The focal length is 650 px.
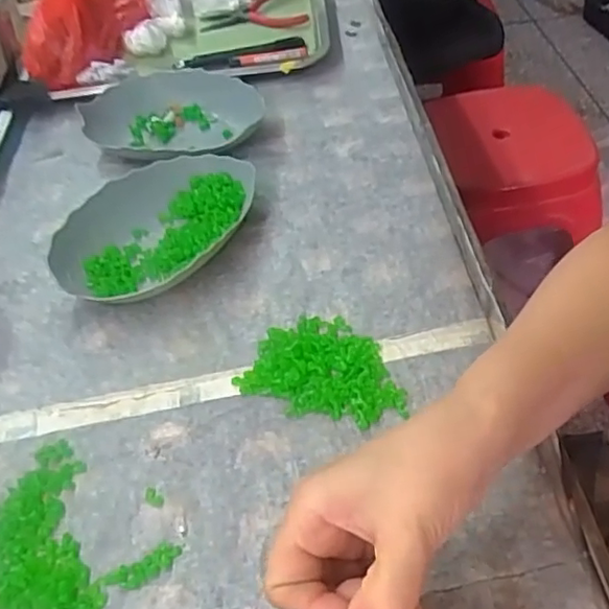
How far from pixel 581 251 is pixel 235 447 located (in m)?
0.238

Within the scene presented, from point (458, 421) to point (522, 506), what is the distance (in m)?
0.105

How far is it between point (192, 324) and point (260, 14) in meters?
0.434

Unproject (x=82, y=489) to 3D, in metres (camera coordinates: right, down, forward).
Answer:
(-0.128, 0.108, 0.386)

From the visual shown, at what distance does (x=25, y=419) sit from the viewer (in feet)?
1.394

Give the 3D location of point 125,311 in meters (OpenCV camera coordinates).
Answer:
(-0.126, 0.006, 0.472)

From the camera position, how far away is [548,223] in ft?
3.178

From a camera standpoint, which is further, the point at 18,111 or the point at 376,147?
the point at 18,111

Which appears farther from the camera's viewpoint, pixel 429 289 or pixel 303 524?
pixel 429 289

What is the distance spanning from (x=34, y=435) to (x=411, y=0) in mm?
932

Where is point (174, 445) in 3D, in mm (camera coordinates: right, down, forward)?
(-77, 85, 396)

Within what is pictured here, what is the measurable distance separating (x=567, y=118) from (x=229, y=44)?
581mm

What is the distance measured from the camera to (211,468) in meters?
0.381

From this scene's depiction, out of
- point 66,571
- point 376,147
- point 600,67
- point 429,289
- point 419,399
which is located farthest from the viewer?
point 600,67

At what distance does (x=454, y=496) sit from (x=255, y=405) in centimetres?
18.6

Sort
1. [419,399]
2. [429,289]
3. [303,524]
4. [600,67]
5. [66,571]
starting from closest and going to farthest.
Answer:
[303,524] < [66,571] < [419,399] < [429,289] < [600,67]

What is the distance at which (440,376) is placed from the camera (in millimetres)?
397

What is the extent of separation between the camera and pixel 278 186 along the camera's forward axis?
21.25 inches

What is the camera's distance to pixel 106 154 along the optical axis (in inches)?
23.10

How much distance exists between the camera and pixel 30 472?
0.396 m

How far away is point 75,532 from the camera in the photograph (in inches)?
14.48

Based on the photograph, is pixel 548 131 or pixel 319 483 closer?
pixel 319 483

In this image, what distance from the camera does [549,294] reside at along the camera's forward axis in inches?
13.93
